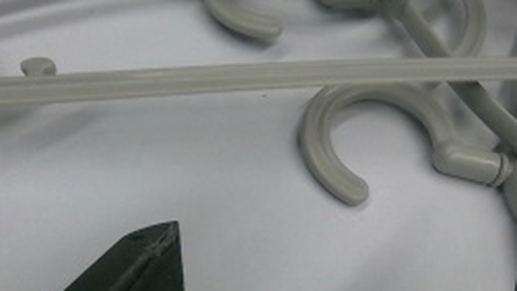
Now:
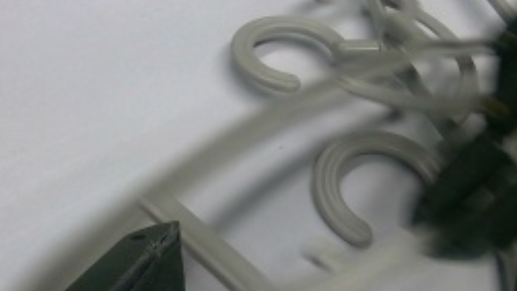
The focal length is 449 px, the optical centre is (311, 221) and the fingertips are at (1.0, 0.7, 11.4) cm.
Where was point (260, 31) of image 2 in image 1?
out of view
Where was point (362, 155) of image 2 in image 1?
[355, 104]
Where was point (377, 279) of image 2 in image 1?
[377, 248]
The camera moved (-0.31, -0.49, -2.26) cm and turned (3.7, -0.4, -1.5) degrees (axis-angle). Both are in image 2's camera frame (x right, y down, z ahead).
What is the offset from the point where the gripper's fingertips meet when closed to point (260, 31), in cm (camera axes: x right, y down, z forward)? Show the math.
In image 1: out of view, so can't triangulate
Depth by eye ~ 25.2 cm
Right of the camera = (x - centre x) * depth / focal length = (260 - 311) * 25.2 / 449 = -2.9 cm
Down from the camera = (y - centre y) * depth / focal length = (31 - 221) * 25.2 / 449 = -10.7 cm
Offset = (right, down, depth) - fingertips = (-2.9, -10.7, 25.2) - (1.0, 0.7, 11.4) = (-3.9, -11.4, 13.8) cm
Between the fingers? no
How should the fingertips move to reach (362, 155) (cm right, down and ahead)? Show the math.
In image 1: (355, 104)
Lens distortion: small
Corrected for the turn = (355, 104) rotated by (-3.7, 0.4, 1.5) degrees = (360, 136)
Shift in y = 136 - 155 = -19 px
Pixels from centre = 136 - 221 = -85 px
Depth = (focal length * move down - pixels from centre * move ahead) / shift = (449 * (-0.49) - (-85) * (-2.26)) / (-19) = (-220.01 - 192.1) / (-19) = -412.11 / (-19) = 21.7 cm
Right of the camera = (x - centre x) * depth / focal length = (362 - 311) * 21.7 / 449 = 2.5 cm
Down from the camera = (y - centre y) * depth / focal length = (155 - 221) * 21.7 / 449 = -3.2 cm
Offset = (right, down, depth) - fingertips = (2.5, -3.2, 21.7) - (1.0, 0.7, 11.4) = (1.5, -3.9, 10.3) cm
Between the fingers? no
